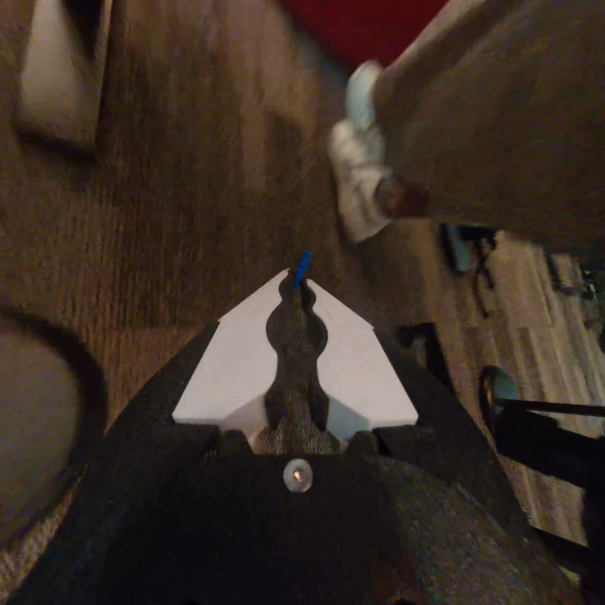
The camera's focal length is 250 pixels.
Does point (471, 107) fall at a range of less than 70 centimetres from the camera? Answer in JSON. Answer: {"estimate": true}
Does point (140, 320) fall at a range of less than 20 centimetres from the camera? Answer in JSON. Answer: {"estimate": false}
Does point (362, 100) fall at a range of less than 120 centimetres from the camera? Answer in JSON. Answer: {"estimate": true}
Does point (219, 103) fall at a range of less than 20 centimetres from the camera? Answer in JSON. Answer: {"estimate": false}
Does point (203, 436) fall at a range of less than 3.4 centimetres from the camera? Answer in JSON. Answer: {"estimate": false}
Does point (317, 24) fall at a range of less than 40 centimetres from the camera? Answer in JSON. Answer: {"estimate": false}
